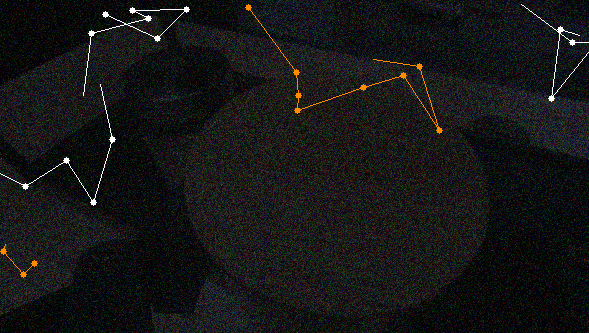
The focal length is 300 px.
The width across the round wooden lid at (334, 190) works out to 66 millimeters.
